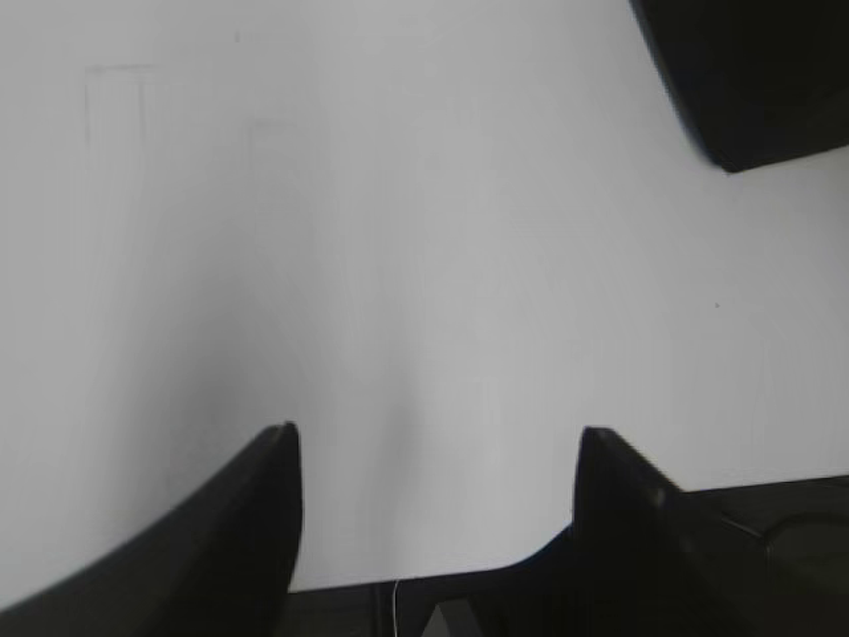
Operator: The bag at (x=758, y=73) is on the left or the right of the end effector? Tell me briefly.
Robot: Aligning the TCP with the bag at (x=758, y=73) requires a shift to the right.
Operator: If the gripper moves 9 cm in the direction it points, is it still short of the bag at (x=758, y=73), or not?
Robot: Yes
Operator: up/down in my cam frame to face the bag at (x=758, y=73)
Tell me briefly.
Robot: Going by the hand-eye camera, the hand must shift toward the bag at (x=758, y=73) up.
